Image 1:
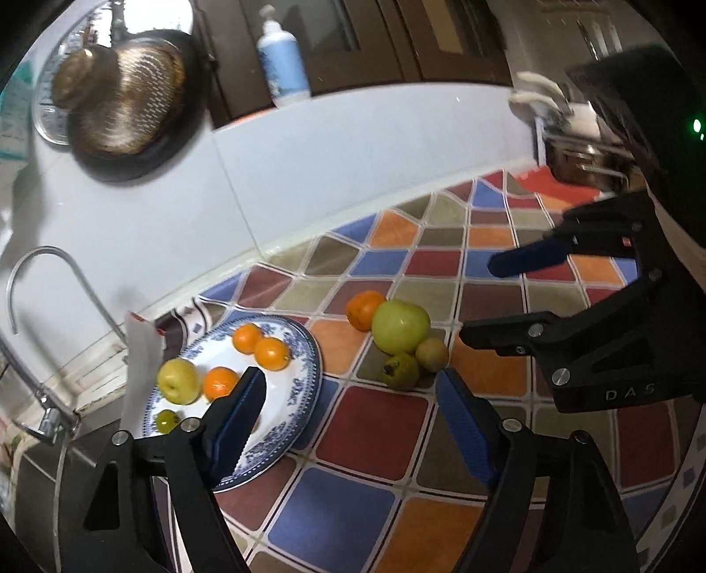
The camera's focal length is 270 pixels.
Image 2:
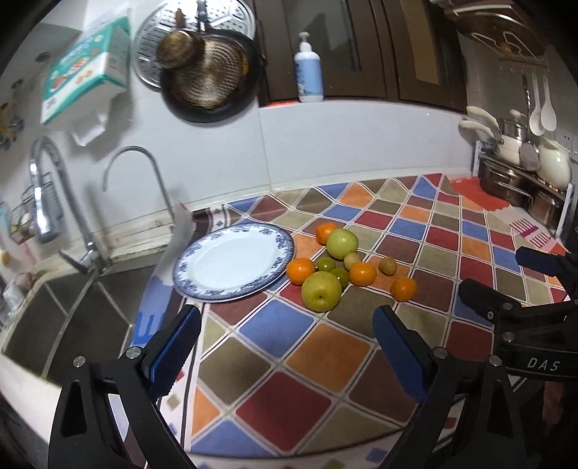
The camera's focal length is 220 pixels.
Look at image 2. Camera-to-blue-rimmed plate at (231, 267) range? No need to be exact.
The camera is 14 in from the blue-rimmed plate at (231, 267).
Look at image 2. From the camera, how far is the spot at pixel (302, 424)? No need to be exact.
Looks like 6 in.
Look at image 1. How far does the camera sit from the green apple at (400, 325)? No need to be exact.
Estimated at 8 in.
